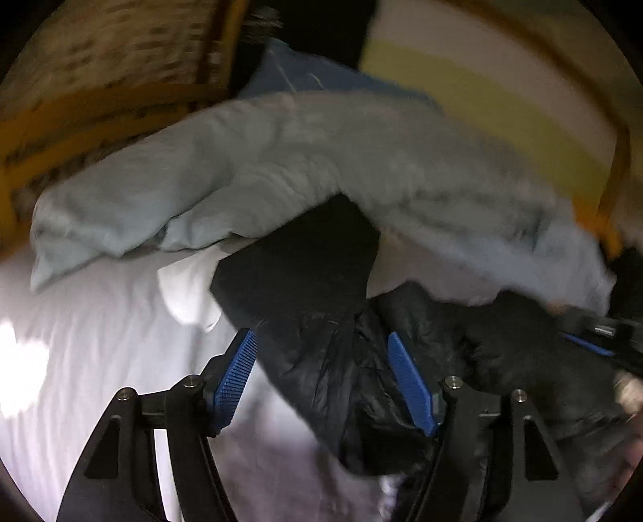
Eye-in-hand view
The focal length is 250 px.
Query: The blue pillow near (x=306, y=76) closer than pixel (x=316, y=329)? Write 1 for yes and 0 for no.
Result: 0
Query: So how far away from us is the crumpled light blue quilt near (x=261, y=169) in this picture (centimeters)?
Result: In camera coordinates, the crumpled light blue quilt near (x=261, y=169) has a depth of 39.5 cm.
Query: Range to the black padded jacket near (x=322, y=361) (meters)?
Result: Measured from the camera, the black padded jacket near (x=322, y=361) is 0.165 m away.
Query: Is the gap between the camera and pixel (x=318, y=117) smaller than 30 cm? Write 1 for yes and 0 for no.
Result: 0
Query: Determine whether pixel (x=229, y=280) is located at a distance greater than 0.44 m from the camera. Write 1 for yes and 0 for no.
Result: 0
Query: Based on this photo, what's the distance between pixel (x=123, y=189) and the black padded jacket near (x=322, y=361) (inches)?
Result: Going straight from pixel (x=123, y=189) to the black padded jacket near (x=322, y=361) covers 13.8 in.
